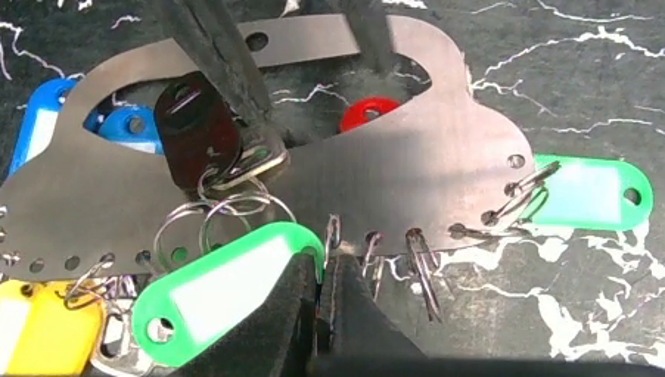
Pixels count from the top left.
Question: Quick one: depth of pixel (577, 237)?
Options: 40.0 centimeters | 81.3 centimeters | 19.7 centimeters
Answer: 19.7 centimeters

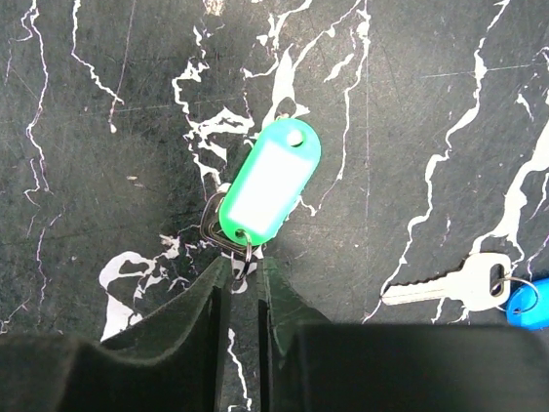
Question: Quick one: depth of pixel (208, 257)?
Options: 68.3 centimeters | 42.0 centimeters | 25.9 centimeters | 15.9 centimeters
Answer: 15.9 centimeters

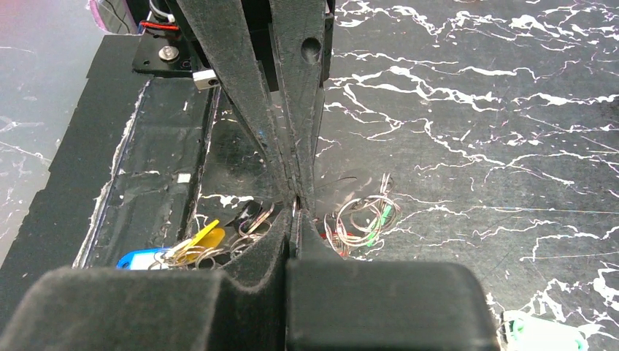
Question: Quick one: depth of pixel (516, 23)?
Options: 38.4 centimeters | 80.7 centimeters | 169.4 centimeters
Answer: 38.4 centimeters

